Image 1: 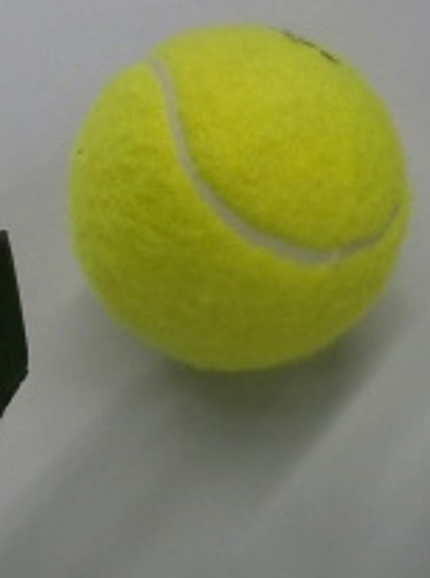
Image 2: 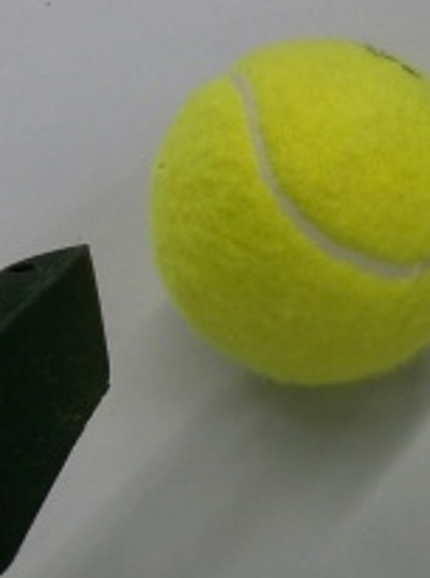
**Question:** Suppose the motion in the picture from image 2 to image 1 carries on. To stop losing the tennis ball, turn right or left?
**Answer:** left

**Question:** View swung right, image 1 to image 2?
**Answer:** no

